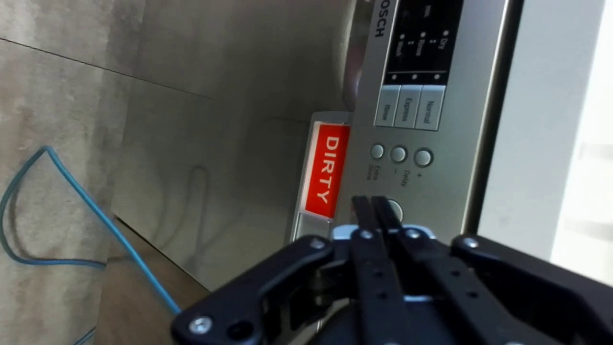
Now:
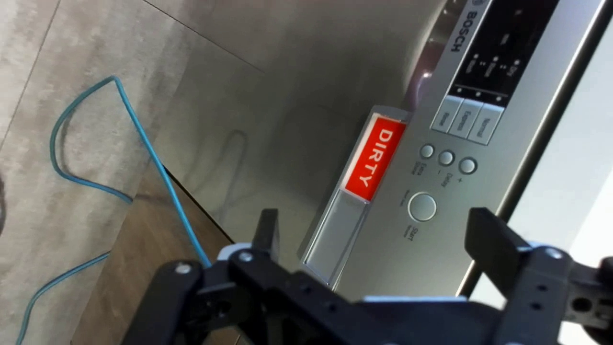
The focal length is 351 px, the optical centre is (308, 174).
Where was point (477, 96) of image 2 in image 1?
[414, 79]
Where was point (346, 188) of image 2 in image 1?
[306, 209]
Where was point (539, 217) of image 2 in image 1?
[513, 198]
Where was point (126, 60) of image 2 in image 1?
[61, 123]
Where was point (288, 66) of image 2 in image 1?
[222, 91]
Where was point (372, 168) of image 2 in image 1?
[328, 182]
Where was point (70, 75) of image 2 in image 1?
[3, 154]
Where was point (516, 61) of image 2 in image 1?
[445, 32]
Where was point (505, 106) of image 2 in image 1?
[445, 83]
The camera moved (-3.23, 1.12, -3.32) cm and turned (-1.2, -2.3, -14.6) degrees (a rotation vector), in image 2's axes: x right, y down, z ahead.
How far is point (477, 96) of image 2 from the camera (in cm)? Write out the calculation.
Match in image 1: (414, 79)
Lens distortion: small
Without the rotation = (414, 79) rotated by (1.2, 2.3, 14.6) degrees = (452, 102)
Disparity in x = 452 - 477 = -25 px
Pixels from centre = 452 - 308 = 144 px
Depth = (focal length × move right - pixels from centre × move ahead) / disparity = (351 × (-3.23) - 144 × (-3.32)) / (-25) = (-1133.73 - (-478.08)) / (-25) = -655.65 / (-25) = 26.2 cm
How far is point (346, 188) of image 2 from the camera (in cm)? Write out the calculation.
Match in image 1: (306, 209)
Lens distortion: small
Without the rotation = (306, 209) rotated by (1.2, 2.3, 14.6) degrees = (312, 202)
Disparity in x = 312 - 346 = -34 px
Pixels from centre = 312 - 308 = 4 px
Depth = (focal length × move right - pixels from centre × move ahead) / disparity = (351 × (-3.23) - 4 × (-3.32)) / (-34) = (-1133.73 - (-13.28)) / (-34) = -1120.45 / (-34) = 33.0 cm
